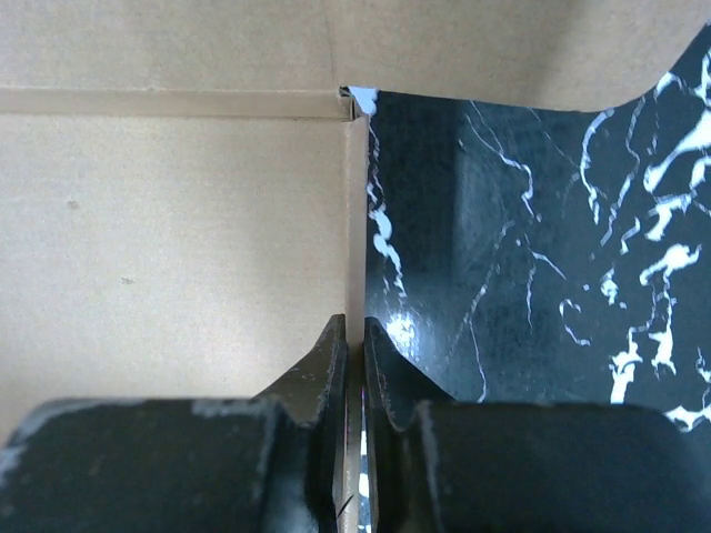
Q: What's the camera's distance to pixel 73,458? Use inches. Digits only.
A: 1.2
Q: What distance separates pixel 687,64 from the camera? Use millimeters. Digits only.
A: 145
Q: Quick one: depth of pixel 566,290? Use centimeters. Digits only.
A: 17.3
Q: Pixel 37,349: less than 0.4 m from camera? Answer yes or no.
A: Yes.
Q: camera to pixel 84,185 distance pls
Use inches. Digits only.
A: 6.5
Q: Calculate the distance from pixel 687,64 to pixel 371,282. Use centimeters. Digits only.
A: 13.3
